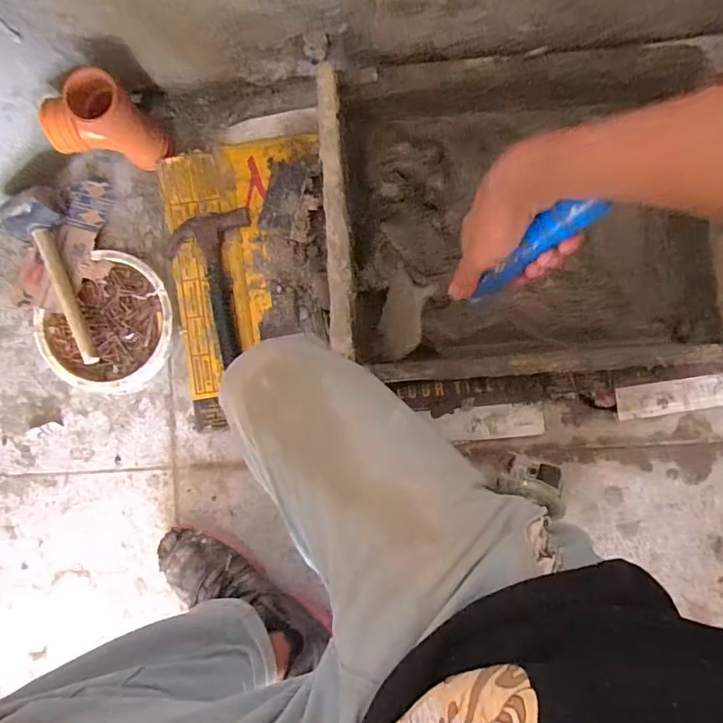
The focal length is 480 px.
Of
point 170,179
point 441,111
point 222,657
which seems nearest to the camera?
point 222,657

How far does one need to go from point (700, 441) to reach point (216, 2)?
0.822 m

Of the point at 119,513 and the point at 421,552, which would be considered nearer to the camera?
the point at 421,552

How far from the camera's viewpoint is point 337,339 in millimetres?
539

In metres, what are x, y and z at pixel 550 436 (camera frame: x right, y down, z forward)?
(0.264, 0.104, 0.672)

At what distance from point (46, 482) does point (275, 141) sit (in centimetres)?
60.5

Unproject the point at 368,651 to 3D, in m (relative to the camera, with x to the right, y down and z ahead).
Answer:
(0.005, 0.227, 0.376)

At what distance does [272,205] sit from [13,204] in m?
0.349

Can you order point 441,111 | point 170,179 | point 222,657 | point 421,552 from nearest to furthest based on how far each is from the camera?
point 421,552 < point 222,657 < point 441,111 < point 170,179

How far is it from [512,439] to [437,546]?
12.43 inches

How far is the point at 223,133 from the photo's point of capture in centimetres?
69.9

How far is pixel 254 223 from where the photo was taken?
2.259 ft

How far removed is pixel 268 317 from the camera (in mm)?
698

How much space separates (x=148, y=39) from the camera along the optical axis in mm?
591

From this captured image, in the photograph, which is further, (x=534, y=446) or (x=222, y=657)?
(x=534, y=446)

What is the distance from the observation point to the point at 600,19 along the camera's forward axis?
0.591m

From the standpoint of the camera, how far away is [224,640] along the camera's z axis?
512 millimetres

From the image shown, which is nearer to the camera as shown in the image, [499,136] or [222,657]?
[222,657]

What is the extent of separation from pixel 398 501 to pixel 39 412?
0.590 metres

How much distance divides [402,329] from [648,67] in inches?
18.85

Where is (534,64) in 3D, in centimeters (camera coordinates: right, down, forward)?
(21.8, -37.4, 60.4)

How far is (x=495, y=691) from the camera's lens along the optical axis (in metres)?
0.259

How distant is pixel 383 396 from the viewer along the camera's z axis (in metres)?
0.497
